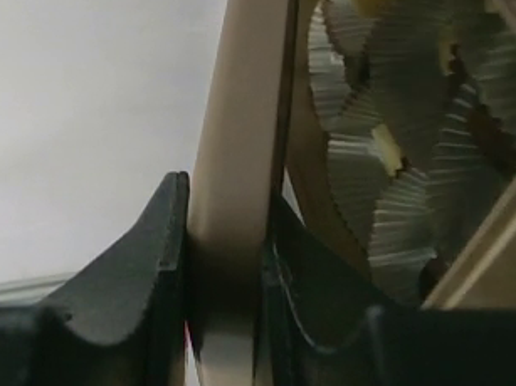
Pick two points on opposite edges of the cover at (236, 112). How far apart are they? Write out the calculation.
Physical span ≈ 1.4 cm
Endpoints: (207, 109), (282, 117)
Span in the image = √((282 − 207)² + (117 − 109)²) = 75 px
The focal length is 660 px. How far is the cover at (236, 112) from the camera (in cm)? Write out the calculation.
Depth = focal length × physical span / span in the image = 660 × 1.4 / 75 = 12.3 cm
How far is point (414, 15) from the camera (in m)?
0.25
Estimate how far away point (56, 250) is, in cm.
106.2
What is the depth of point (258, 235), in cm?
10.7
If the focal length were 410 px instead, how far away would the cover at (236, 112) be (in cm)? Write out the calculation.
Depth = focal length × physical span / span in the image = 410 × 1.4 / 75 = 7.7 cm
